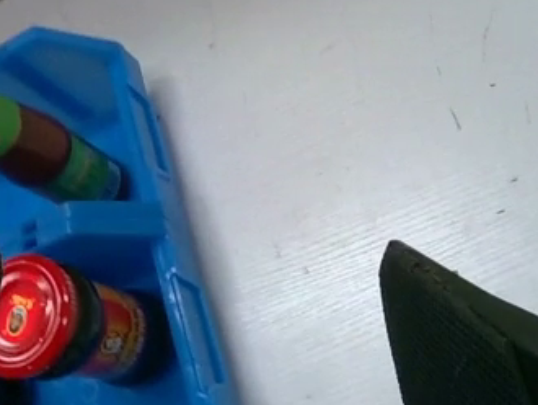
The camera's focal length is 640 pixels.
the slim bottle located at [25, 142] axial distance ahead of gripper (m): 0.191
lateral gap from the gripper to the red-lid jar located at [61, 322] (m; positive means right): -0.074
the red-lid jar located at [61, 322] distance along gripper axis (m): 0.070
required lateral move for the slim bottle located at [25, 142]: left
